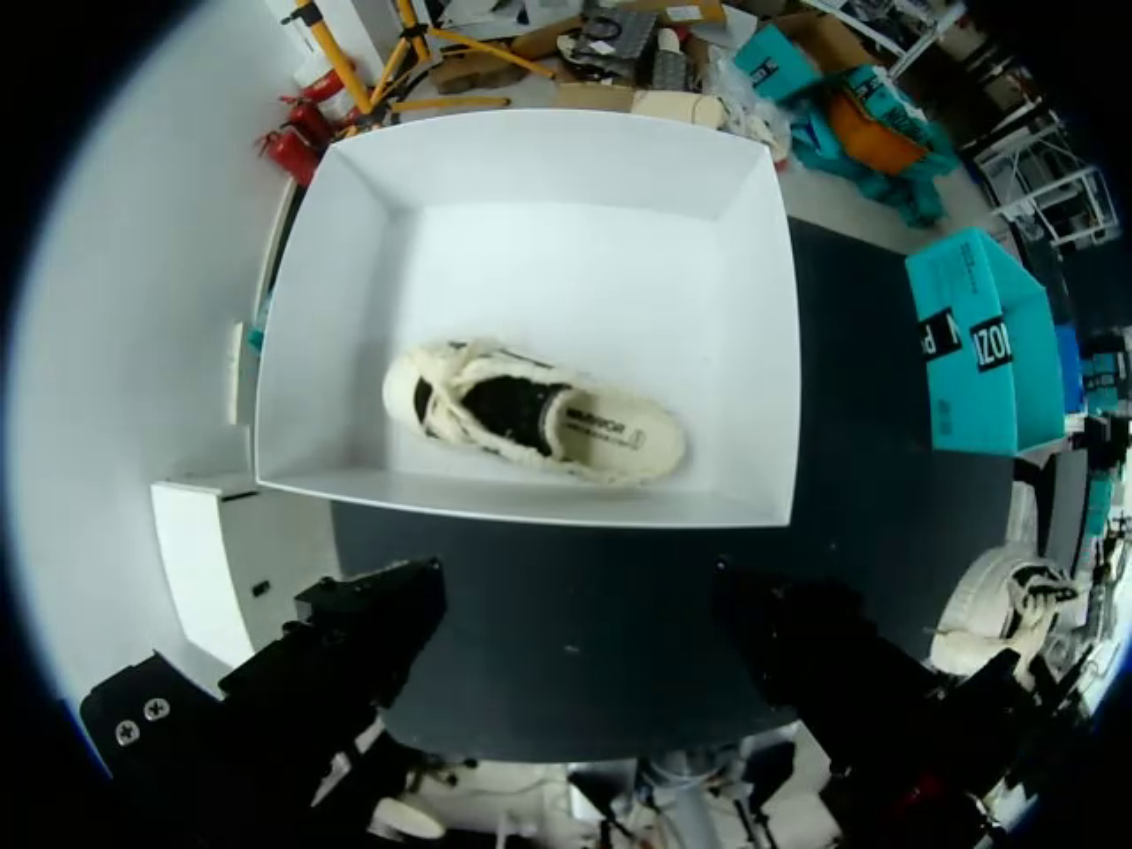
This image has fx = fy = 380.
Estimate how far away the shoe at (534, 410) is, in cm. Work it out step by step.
Physical span: about 7.9 cm
Opposite edges: (519, 464), (549, 364)
Span in pixels = sqrt((549 - 519)^2 + (464 - 364)^2) = 104 px
Depth = focal length * physical span / span in pixels = 380 * 7.9 / 104 = 28.9 cm
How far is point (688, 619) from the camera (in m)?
0.349
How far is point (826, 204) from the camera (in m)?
0.401
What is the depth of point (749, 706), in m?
0.352
